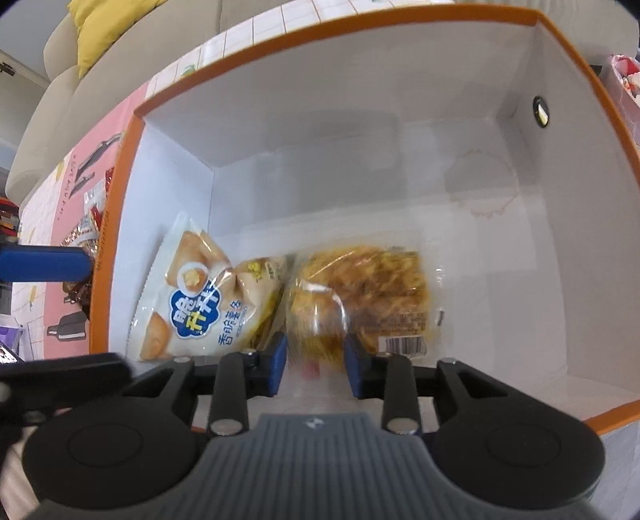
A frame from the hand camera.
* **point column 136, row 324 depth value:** 0.170 m
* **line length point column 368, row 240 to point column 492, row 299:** 0.098 m
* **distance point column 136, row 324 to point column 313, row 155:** 0.190 m
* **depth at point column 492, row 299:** 0.177 m
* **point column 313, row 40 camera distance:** 0.136 m
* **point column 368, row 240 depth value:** 0.214 m
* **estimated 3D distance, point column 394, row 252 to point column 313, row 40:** 0.139 m
